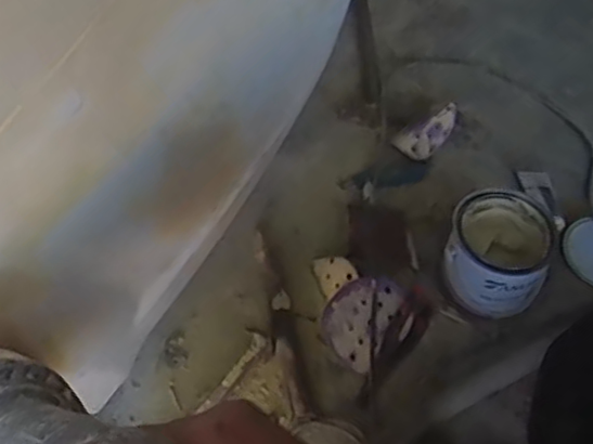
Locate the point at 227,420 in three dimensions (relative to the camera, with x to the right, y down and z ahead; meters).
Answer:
(-0.036, 0.103, 0.351)

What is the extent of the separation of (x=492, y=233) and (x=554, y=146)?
29.3cm

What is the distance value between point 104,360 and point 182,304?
461 mm

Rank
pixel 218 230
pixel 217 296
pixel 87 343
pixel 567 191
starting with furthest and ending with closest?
pixel 567 191 → pixel 217 296 → pixel 218 230 → pixel 87 343

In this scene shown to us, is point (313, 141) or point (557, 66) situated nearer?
point (313, 141)

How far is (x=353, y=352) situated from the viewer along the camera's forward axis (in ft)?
3.165

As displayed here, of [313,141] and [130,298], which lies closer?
[130,298]

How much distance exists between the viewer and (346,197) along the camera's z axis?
1.161 m

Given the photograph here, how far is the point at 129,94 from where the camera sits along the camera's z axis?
0.428m

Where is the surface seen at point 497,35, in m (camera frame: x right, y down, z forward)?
(0.422, -0.394, 1.437)

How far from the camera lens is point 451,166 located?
117.7cm

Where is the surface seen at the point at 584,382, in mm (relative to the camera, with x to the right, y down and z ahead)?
(246, 138, 584)

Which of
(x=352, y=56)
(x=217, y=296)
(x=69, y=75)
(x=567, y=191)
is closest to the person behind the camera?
(x=69, y=75)

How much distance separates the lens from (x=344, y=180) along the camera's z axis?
1.182m

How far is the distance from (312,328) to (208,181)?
0.480 m

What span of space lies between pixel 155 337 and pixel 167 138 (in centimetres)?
58.6

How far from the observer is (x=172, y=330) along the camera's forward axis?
102.6 cm

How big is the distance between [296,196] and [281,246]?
0.330 feet

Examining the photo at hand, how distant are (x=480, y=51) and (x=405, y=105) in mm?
303

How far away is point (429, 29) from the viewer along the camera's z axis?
139.7cm

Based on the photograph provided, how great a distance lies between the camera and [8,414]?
1.120 ft

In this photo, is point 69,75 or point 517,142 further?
point 517,142

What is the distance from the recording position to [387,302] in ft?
3.307
